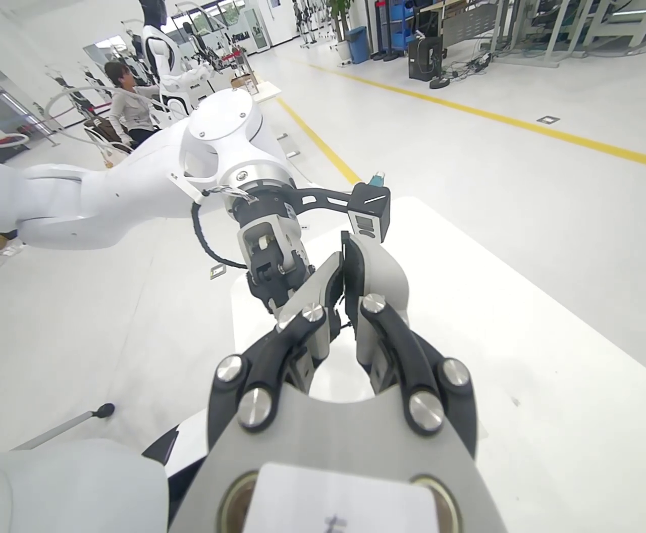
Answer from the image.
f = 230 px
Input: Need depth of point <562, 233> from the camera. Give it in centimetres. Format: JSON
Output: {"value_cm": 121.2}
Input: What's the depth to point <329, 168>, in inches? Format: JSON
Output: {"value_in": 91.1}
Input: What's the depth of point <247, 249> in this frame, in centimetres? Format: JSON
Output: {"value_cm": 18.6}
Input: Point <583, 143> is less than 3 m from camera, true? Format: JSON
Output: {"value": true}
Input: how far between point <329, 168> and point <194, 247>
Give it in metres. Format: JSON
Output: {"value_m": 1.481}
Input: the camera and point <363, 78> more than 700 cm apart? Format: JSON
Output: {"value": false}
